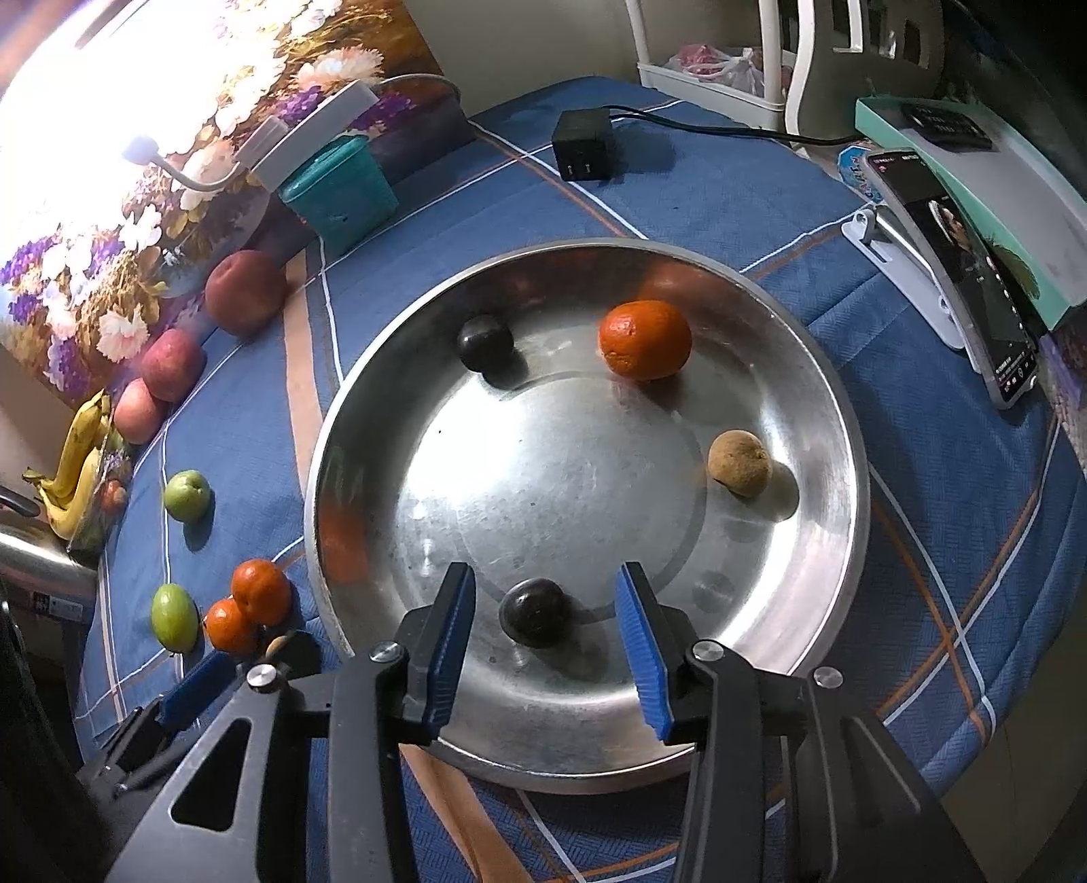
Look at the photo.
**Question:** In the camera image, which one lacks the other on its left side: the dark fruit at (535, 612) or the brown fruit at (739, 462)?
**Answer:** The dark fruit

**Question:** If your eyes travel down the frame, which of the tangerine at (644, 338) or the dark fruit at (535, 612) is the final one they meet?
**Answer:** The dark fruit

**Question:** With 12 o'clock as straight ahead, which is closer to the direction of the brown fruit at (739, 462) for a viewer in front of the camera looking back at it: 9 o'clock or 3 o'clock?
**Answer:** 9 o'clock

